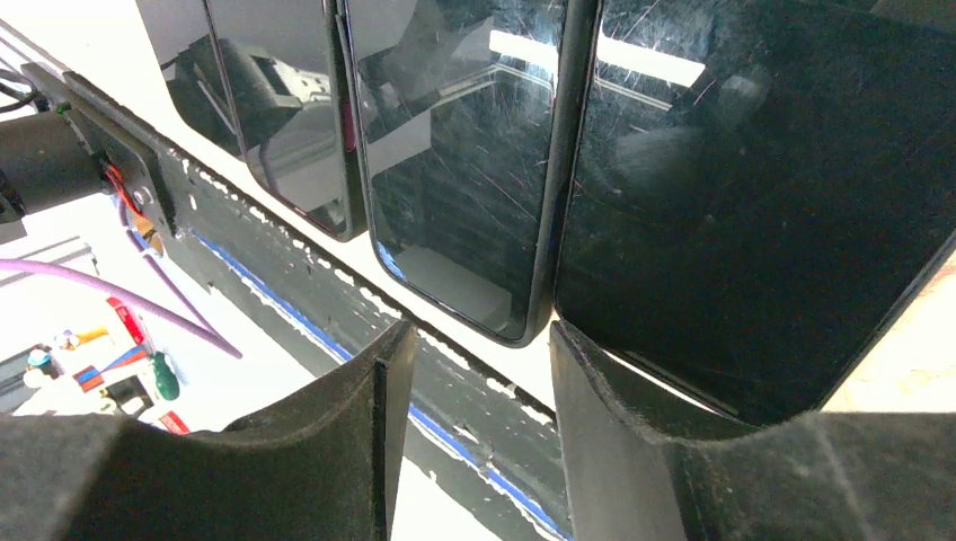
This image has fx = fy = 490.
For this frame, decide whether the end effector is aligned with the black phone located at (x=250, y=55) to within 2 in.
No.
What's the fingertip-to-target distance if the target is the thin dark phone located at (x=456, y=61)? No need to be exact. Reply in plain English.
Measured from the fingertips, the thin dark phone located at (x=456, y=61) is 3 in away.
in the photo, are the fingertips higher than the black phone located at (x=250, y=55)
No.
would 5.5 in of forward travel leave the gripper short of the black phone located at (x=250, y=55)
No.
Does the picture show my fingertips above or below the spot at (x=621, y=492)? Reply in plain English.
The fingertips appear above the spot at (x=621, y=492) in the picture.
